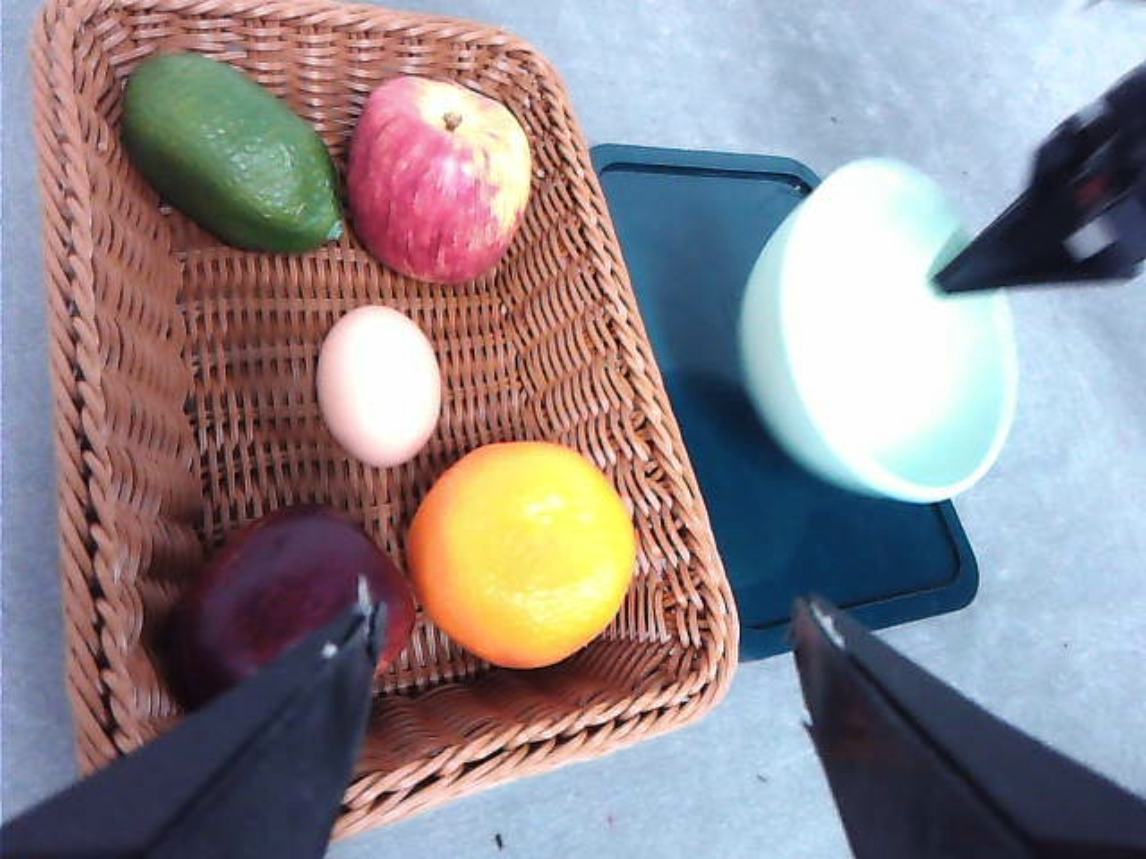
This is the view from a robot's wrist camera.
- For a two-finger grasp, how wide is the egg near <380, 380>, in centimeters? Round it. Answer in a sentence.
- In reality, the egg near <380, 380> is 4 cm wide.
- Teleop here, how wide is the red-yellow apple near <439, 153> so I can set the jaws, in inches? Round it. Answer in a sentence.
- The real width of the red-yellow apple near <439, 153> is roughly 3 in.
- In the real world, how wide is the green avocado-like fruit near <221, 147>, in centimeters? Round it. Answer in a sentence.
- The real width of the green avocado-like fruit near <221, 147> is roughly 5 cm.
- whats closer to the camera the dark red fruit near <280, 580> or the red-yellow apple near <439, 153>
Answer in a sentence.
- Comparing the dark red fruit near <280, 580> and the red-yellow apple near <439, 153>, the smaller distance from the camera belongs to the dark red fruit.
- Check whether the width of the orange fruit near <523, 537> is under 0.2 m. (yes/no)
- Yes.
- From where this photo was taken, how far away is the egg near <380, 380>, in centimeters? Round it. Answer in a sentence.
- The z-distance from the camera to the egg near <380, 380> is 28 cm.
